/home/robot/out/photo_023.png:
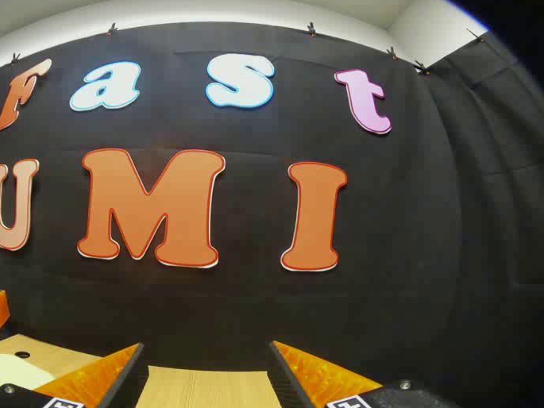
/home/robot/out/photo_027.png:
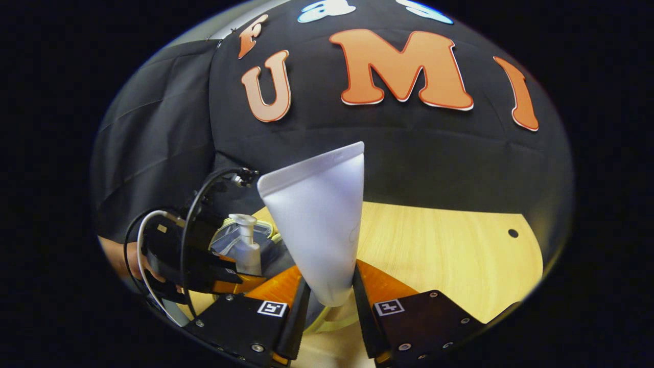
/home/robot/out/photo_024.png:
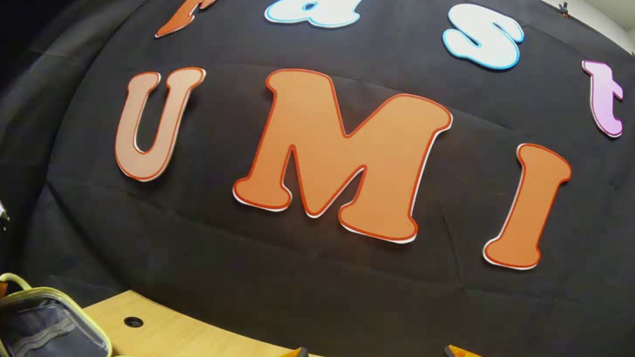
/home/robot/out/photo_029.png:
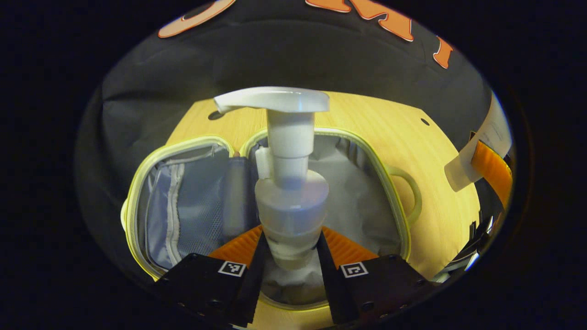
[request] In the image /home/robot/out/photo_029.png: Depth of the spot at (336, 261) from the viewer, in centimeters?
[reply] 7.8 cm.
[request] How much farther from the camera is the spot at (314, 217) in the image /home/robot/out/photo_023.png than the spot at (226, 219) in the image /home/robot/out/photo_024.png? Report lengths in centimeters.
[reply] 9.7 cm.
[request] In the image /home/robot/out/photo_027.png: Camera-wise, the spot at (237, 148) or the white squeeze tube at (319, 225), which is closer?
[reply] The white squeeze tube at (319, 225).
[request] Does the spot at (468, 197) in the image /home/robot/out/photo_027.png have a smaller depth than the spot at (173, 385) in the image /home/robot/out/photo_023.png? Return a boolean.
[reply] True
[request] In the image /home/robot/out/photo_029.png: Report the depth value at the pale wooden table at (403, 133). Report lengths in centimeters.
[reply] 38.4 cm.
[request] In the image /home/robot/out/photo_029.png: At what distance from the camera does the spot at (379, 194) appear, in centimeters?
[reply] 20.5 cm.
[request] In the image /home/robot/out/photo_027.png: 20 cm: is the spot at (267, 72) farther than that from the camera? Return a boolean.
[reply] True
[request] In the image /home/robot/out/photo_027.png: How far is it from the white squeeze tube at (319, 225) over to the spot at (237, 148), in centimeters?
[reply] 77.9 cm.
